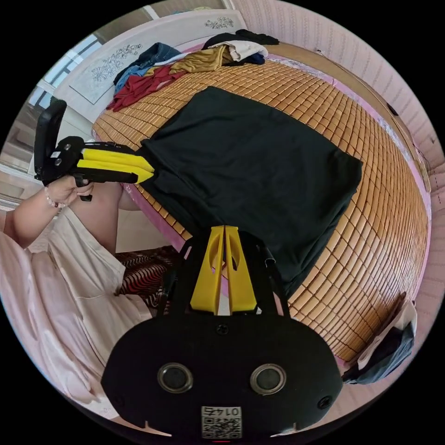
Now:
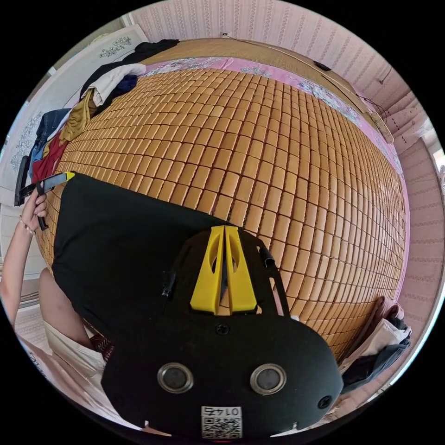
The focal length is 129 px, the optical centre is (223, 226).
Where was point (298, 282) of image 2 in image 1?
[377, 225]
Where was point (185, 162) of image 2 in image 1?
[326, 127]
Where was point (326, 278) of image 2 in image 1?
[387, 234]
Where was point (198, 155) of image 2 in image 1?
[333, 128]
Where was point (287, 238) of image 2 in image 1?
[373, 193]
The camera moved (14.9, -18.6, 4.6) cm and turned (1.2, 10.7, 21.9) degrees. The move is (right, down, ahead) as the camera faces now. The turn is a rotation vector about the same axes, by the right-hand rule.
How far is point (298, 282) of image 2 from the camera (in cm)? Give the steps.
Same point in image 1: (377, 225)
Lens distortion: too large to triangulate
Depth ≈ 15.2 cm
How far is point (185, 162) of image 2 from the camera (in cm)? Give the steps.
Same point in image 1: (326, 127)
Lens distortion: too large to triangulate
Depth ≈ 17.0 cm
